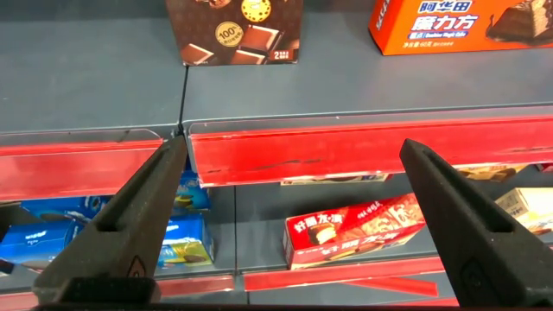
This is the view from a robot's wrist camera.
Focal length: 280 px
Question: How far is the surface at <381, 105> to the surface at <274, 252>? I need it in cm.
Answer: approx. 40.8cm

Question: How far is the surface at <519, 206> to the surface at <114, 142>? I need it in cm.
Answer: approx. 56.6cm

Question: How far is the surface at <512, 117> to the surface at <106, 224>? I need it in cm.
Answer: approx. 25.2cm

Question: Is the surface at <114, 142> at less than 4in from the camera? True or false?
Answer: false

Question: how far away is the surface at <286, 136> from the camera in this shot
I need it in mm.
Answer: approx. 189mm

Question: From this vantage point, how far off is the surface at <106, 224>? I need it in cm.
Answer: approx. 7.7cm

